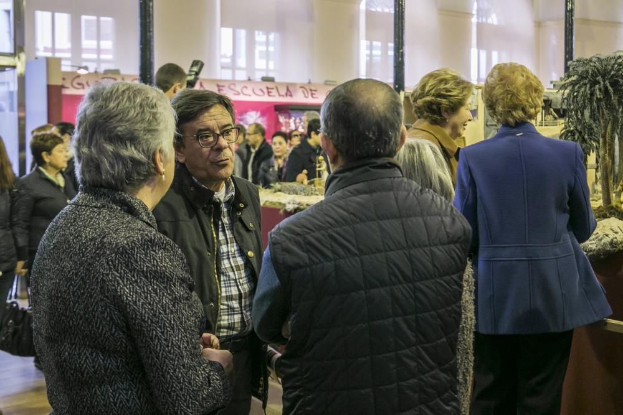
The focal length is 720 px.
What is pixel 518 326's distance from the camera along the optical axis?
238 centimetres

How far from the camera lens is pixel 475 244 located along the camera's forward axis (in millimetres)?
2480

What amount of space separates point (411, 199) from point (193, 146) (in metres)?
0.75

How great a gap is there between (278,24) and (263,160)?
3436 mm

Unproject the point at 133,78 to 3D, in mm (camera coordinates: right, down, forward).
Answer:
(-1966, -1433, 7941)

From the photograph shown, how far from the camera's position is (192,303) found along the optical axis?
145 cm

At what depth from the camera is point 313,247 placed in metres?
1.47

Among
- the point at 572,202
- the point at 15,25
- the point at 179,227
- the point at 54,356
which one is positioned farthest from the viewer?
the point at 15,25

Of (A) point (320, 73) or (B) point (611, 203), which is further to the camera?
(A) point (320, 73)

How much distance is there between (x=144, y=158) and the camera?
1.47 m

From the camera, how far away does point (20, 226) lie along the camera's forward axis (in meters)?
4.49

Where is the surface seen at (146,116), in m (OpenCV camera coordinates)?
(-0.34, -0.19, 1.48)

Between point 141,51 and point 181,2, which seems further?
point 181,2

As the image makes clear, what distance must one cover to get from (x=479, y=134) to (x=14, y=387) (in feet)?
11.4

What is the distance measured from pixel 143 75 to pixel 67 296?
13.0 feet

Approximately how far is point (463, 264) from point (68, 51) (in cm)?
889

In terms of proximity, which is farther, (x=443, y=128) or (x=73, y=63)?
(x=73, y=63)

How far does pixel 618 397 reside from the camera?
9.19 ft

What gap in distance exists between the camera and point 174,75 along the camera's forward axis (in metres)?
4.11

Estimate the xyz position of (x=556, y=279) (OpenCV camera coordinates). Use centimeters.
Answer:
(81, 24, 236)

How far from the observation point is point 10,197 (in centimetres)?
441

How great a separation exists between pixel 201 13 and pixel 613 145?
292 inches

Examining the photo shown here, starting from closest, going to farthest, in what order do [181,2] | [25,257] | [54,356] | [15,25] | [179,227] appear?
[54,356], [179,227], [25,257], [15,25], [181,2]
